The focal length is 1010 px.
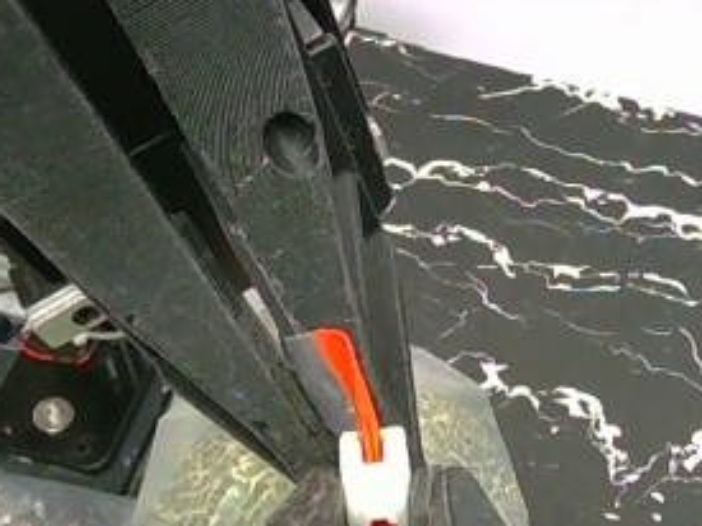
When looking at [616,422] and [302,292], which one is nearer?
[302,292]

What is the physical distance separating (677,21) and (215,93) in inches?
23.42

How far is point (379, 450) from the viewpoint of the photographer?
0.148 m

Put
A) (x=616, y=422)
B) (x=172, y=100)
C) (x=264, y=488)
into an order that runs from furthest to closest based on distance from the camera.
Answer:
(x=616, y=422)
(x=264, y=488)
(x=172, y=100)

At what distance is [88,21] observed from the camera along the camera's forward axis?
0.483 feet

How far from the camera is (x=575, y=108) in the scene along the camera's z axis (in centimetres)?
68.3

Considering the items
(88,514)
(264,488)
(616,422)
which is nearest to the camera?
(264,488)

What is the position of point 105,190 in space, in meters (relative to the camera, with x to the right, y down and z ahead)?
(-0.034, -0.010, 0.145)

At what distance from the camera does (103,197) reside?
0.476ft

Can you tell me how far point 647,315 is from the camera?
22.80 inches

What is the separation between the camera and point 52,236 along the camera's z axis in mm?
145

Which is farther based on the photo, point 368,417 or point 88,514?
point 88,514

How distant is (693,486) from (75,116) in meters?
0.453

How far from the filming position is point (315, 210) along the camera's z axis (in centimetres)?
15.3

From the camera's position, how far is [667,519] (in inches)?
19.68

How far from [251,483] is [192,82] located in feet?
0.357

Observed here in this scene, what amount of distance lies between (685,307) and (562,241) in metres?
0.084

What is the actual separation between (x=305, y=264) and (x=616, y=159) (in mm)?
538

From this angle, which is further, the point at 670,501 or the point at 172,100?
the point at 670,501

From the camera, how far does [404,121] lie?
669 mm

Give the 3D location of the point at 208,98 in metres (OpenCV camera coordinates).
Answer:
(-0.019, -0.022, 0.144)

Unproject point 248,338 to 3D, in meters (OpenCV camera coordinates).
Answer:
(-0.015, 0.012, 0.154)

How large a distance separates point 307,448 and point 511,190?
0.495 metres
